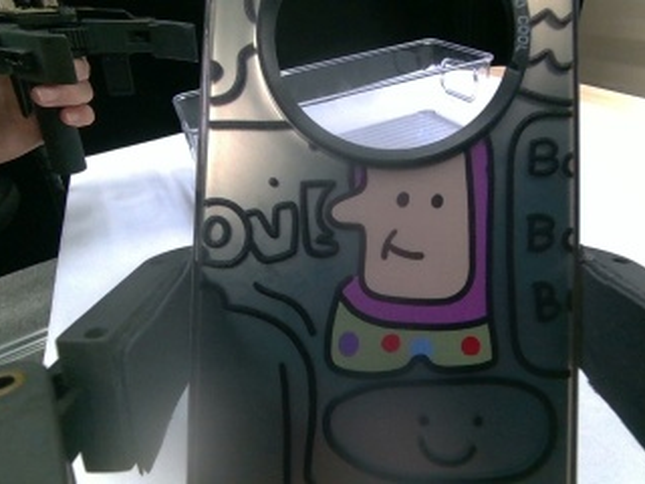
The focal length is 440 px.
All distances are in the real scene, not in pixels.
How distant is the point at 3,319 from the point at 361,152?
1834 millimetres

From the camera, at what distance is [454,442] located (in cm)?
7.2

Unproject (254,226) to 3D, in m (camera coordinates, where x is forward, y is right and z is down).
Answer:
(0.077, -0.012, -0.003)

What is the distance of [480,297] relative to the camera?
7.3 centimetres

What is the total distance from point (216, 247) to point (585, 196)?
299 mm

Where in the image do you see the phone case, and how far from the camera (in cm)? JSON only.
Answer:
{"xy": [388, 251], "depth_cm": 7.4}

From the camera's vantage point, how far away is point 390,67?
1.372 feet

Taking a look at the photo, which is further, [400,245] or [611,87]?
[611,87]

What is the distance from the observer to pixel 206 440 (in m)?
0.078

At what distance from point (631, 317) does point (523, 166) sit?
3.1 cm

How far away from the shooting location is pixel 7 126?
31.8 cm

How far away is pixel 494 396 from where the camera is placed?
72 mm

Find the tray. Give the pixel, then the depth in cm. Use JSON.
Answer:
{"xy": [436, 51], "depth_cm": 41.6}

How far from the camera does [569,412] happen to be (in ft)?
0.238

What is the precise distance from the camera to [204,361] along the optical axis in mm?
80

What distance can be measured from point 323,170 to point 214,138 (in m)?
0.020

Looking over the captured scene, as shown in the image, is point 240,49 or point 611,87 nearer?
point 240,49

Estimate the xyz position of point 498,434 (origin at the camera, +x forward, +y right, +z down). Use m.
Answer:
(0.071, 0.029, 0.032)

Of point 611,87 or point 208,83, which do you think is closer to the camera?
point 208,83
